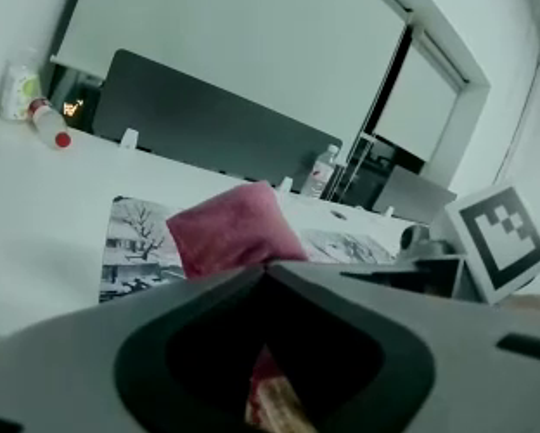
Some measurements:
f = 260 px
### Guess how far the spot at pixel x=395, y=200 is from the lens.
1.254 meters

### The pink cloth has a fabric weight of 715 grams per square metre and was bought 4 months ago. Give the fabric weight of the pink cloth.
The pink cloth has a fabric weight of 715 grams per square metre.

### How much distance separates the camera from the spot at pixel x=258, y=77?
0.852 meters

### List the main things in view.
pink cloth, bottles, dark divider panel, black-and-white pictures, square marker, white table, window blinds, gripper

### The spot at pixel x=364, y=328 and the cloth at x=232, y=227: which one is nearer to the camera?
the spot at pixel x=364, y=328

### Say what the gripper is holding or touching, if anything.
The gripper appears to be holding or touching a pink cloth.

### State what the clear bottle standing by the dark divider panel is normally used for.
It is normally used for holding a drink.

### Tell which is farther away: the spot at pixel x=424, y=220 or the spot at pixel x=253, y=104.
the spot at pixel x=424, y=220

